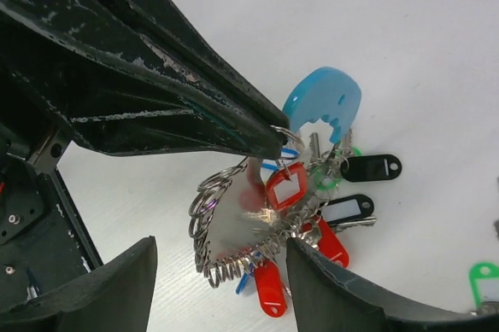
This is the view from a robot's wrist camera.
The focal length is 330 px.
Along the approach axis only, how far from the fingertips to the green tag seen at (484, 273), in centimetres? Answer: 3.0cm
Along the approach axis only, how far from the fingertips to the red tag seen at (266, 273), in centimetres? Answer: 4.1cm
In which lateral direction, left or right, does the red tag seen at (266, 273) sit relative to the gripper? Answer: right
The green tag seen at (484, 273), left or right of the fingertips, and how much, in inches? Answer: right: 7.4in
